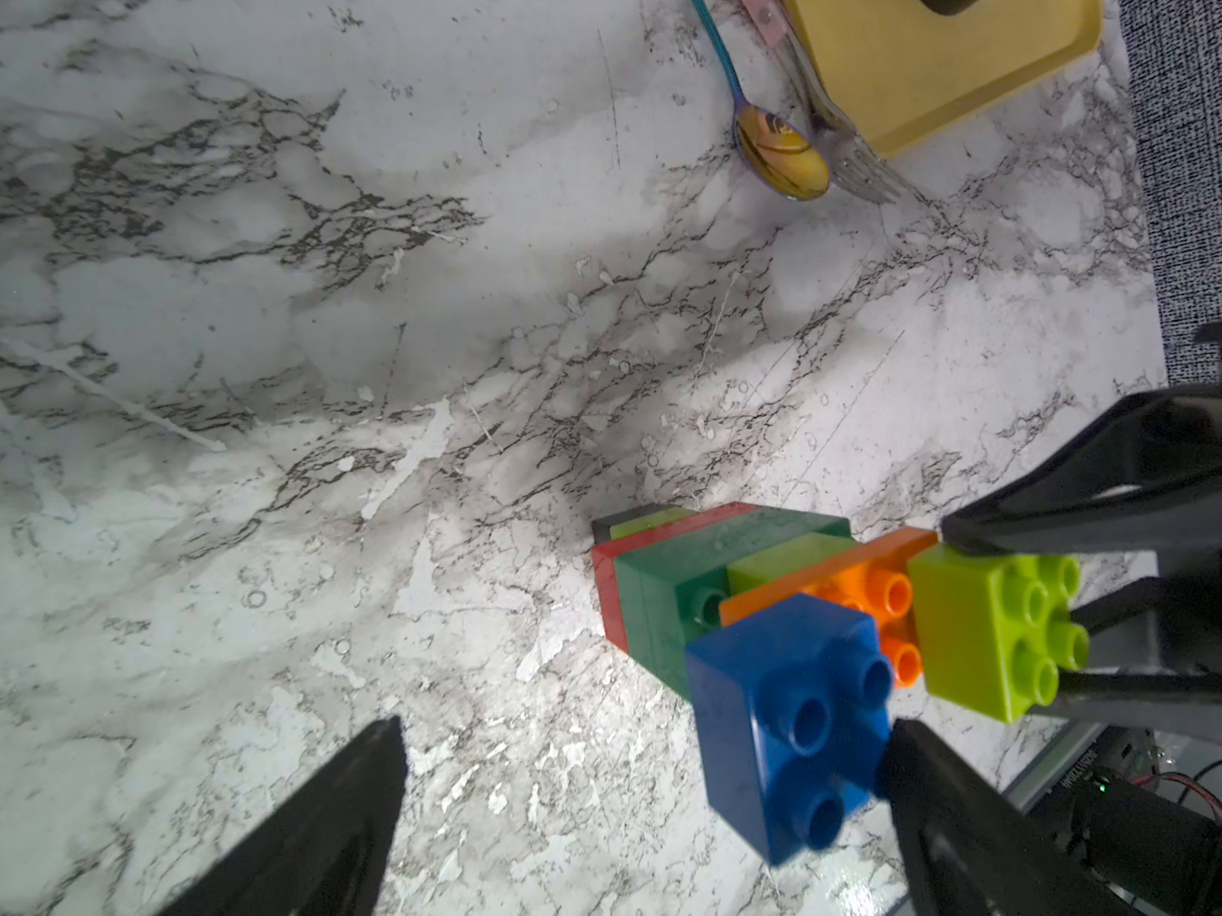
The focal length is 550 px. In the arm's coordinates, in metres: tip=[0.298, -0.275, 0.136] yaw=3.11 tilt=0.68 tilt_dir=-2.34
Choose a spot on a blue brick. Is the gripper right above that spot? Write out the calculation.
Blue brick: pixel (793, 674)
Spot straight below the gripper: (477, 590)
Error right in the picture ≈ 0.015 m
Error up in the picture ≈ 0.016 m (measured in the arm's xy plane; from this camera angle, the point appears below the landing spot)
Picture right, in the arm's axes = (cos(yaw), sin(yaw)) = (cos(3.11), sin(3.11)) = (-1.000, 0.032)
Picture up, in the arm's axes = (-sin(yaw), cos(yaw)) = (-0.032, -1.000)
Move = error right × picture right + error up × picture up = 0.015 × (-1.000, 0.032) + 0.016 × (-0.032, -1.000) = (-0.016, -0.016) m
Goal = tip + move = (0.298, -0.275) + (-0.016, -0.016) = (0.282, -0.291) m
Distance to move = √((-0.016)² + (-0.016)²) = 0.023 m
Lined up (within 0.02 m)? 0.023 ≥ 0.02, so no
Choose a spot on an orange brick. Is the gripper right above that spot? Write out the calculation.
Orange brick: pixel (858, 579)
Spot straight below the gripper: (477, 590)
Error right in the picture ≈ 0.055 m
Error up in the picture ≈ 0.021 m
Picture right, in the arm's axes = (cos(yaw), sin(yaw)) = (cos(3.11), sin(3.11)) = (-1.000, 0.032)
Picture up, in the arm's axes = (-sin(yaw), cos(yaw)) = (-0.032, -1.000)
Move = error right × picture right + error up × picture up = 0.055 × (-1.000, 0.032) + 0.021 × (-0.032, -1.000) = (-0.056, -0.019) m
Goal = tip + move = (0.298, -0.275) + (-0.056, -0.019) = (0.242, -0.294) m
Distance to move = √((-0.056)² + (-0.019)²) = 0.059 m
Lined up (within 0.02 m)? 0.059 ≥ 0.02, so no
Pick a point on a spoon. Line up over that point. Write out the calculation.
Spoon: pixel (776, 152)
Spot straight below the gripper: (477, 590)
Error right in the picture ≈ 0.131 m
Error up in the picture ≈ 0.175 m
Picture right, in the arm's axes = (cos(yaw), sin(yaw)) = (cos(3.11), sin(3.11)) = (-1.000, 0.032)
Picture up, in the arm's axes = (-sin(yaw), cos(yaw)) = (-0.032, -1.000)
Move = error right × picture right + error up × picture up = 0.131 × (-1.000, 0.032) + 0.175 × (-0.032, -1.000) = (-0.137, -0.171) m
Goal = tip + move = (0.298, -0.275) + (-0.137, -0.171) = (0.161, -0.446) m
Distance to move = √((-0.137)² + (-0.171)²) = 0.219 m
Already lined up (within 0.02 m)? 0.219 ≥ 0.02, so no
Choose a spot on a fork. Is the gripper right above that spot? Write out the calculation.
Fork: pixel (858, 169)
Spot straight below the gripper: (477, 590)
Error right in the picture ≈ 0.198 m
Error up in the picture ≈ 0.187 m
Picture right, in the arm's axes = (cos(yaw), sin(yaw)) = (cos(3.11), sin(3.11)) = (-1.000, 0.032)
Picture up, in the arm's axes = (-sin(yaw), cos(yaw)) = (-0.032, -1.000)
Move = error right × picture right + error up × picture up = 0.198 × (-1.000, 0.032) + 0.187 × (-0.032, -1.000) = (-0.204, -0.181) m
Goal = tip + move = (0.298, -0.275) + (-0.204, -0.181) = (0.094, -0.456) m
Distance to move = √((-0.204)² + (-0.181)²) = 0.273 m
Lined up (within 0.02 m)? 0.273 ≥ 0.02, so no
